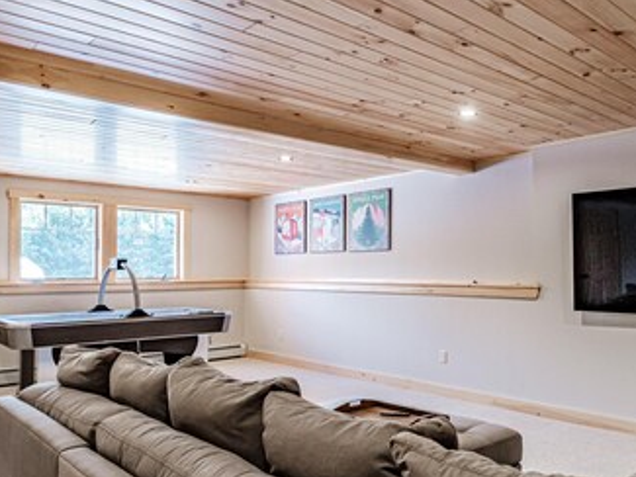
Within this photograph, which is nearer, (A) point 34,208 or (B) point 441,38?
(B) point 441,38

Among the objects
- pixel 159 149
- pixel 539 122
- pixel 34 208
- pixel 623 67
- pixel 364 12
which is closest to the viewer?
pixel 364 12

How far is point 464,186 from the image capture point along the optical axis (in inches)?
210

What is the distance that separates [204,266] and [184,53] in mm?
5074

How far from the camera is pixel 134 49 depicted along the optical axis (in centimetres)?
292

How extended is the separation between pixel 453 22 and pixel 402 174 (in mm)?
3589

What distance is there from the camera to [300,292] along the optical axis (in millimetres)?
7184

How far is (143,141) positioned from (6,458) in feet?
8.71

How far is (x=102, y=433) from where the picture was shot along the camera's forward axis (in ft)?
6.12

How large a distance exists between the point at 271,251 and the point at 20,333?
10.8 feet

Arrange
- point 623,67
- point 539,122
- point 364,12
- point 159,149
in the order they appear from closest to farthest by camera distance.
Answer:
point 364,12 < point 623,67 < point 539,122 < point 159,149

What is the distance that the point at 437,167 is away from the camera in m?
5.02

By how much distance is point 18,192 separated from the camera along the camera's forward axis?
6.56 metres

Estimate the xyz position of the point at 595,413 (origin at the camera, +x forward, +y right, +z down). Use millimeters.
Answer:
(4135, 2058, 1293)

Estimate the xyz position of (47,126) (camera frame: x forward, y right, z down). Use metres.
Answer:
(4.20, -1.72, -0.73)

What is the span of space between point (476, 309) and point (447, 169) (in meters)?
1.27

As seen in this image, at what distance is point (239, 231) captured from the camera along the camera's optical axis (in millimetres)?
8125

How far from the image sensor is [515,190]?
4.89 meters

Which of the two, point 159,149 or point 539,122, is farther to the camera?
point 159,149

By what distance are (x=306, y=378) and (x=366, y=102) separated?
3.63 metres

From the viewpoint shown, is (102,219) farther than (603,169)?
Yes

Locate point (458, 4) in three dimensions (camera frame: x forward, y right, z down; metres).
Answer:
(2.23, 0.54, -0.88)

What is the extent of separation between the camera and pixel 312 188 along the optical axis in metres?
7.03
